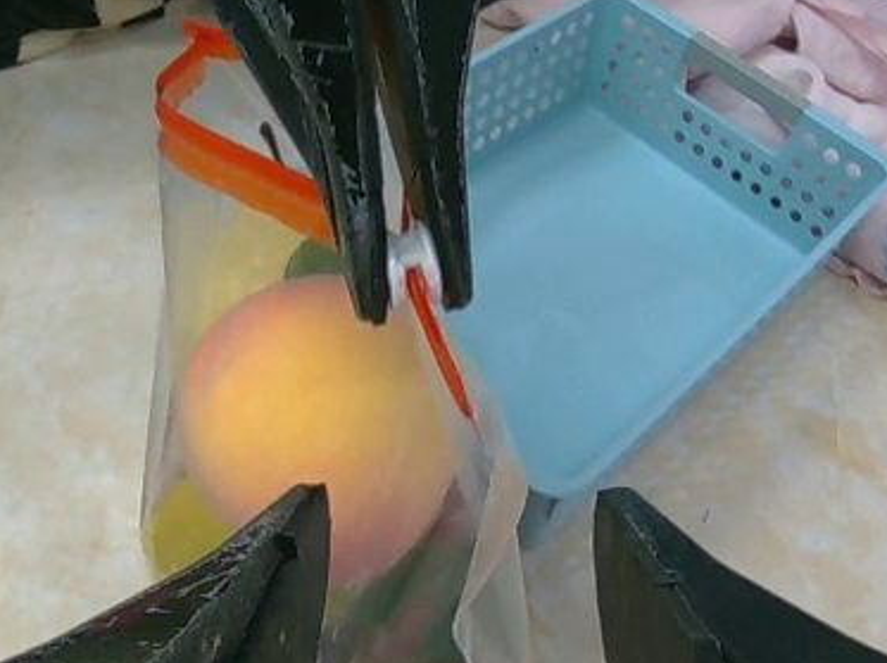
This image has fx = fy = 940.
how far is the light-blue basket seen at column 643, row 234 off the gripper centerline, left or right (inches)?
Right by 3.9 in.

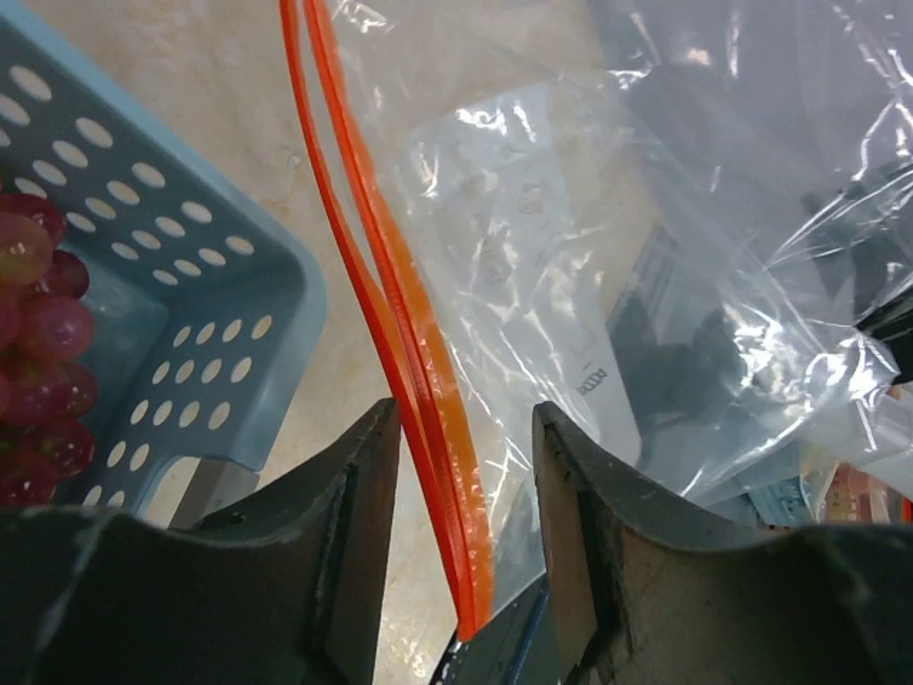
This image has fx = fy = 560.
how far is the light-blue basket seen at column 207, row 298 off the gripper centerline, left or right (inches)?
Left by 3.6 in.

